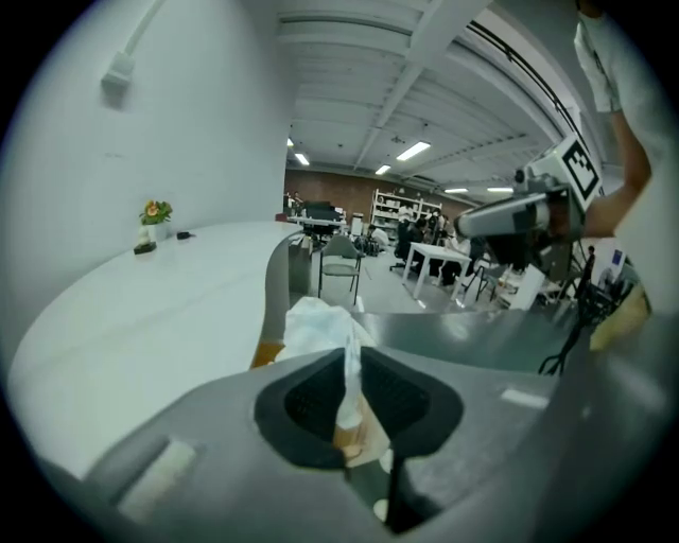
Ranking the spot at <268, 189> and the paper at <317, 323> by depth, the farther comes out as the spot at <268, 189>.
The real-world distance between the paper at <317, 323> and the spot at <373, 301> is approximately 7 feet.
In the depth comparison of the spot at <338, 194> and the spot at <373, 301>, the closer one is the spot at <373, 301>.
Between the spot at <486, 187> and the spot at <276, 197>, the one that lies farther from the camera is the spot at <486, 187>.
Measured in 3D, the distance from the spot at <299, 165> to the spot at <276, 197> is 12 feet.
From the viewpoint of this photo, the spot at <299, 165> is 15 feet away.
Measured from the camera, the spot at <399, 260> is 13 feet away.
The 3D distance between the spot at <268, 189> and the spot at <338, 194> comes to 12 feet.
